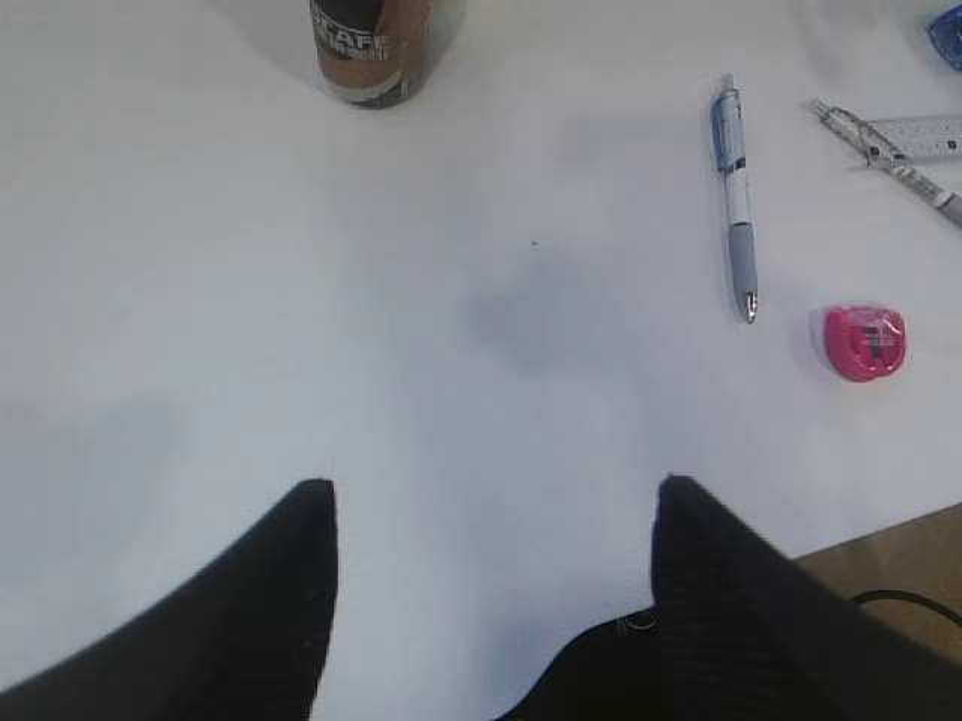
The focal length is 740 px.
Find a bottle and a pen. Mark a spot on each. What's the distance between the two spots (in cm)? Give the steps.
Bottle: at (372, 41), depth ≈ 34.7 cm
Pen: at (726, 111), depth ≈ 42.2 cm
Offset in the image plane ≈ 19.1 cm
Depth offset = 42.2 - 34.7 = 7.5 cm
Total distance = √(offset in the image plane² + depth offset²) = √(19.1² + 7.5²) = 20.5 cm
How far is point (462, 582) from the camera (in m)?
0.35
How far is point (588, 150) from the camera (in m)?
0.42
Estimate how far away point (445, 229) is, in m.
0.40
